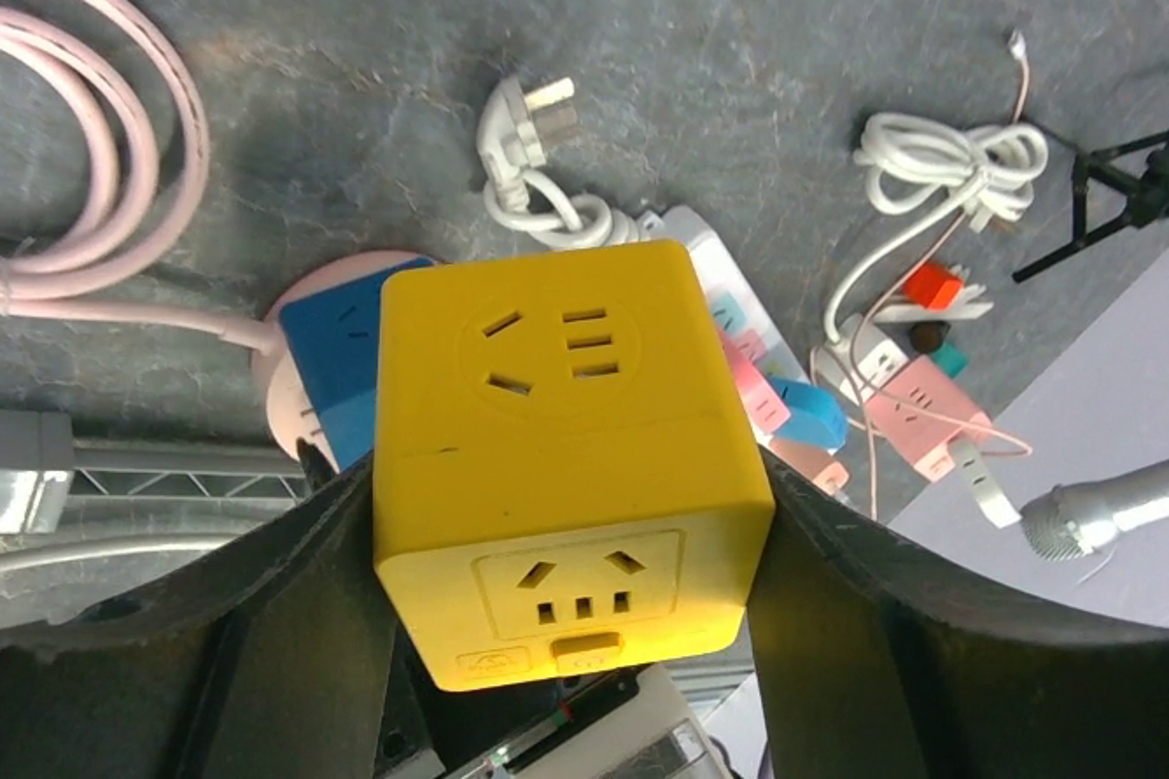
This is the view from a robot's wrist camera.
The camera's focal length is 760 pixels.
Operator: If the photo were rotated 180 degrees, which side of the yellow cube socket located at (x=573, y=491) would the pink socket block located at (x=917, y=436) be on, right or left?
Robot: Left
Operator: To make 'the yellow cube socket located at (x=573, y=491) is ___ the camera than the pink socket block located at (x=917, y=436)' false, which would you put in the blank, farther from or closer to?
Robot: Farther from
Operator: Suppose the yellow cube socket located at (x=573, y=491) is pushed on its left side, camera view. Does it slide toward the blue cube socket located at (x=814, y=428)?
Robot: Yes
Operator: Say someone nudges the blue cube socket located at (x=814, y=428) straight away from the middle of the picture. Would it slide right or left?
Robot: Right
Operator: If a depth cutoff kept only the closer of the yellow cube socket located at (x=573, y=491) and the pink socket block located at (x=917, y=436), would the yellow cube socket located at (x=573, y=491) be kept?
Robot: Yes
